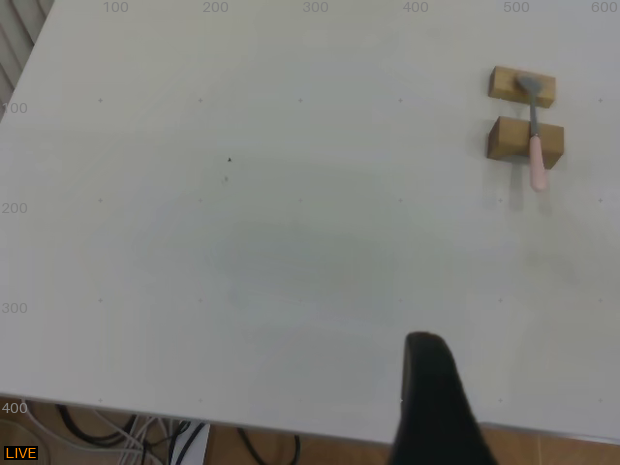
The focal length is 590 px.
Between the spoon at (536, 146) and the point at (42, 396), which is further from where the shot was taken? The spoon at (536, 146)
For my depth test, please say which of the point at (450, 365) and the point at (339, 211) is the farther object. The point at (339, 211)
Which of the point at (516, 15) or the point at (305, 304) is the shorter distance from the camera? The point at (305, 304)
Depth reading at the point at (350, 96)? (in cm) 56.9 cm
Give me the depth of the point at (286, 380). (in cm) 44.4 cm
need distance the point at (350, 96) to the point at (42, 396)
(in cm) 36.7 cm
